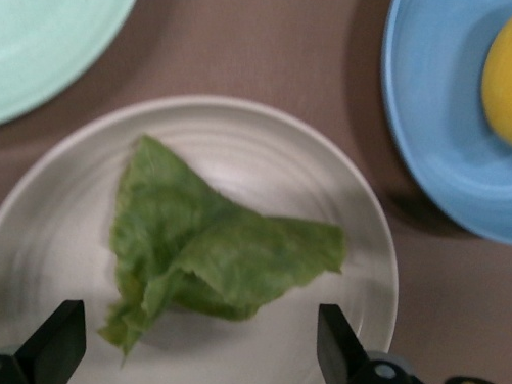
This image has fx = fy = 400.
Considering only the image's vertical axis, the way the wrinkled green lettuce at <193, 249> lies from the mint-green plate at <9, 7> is down.
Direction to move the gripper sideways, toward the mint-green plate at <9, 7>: left.
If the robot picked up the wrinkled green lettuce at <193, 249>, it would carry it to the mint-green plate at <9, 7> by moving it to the left in the frame.
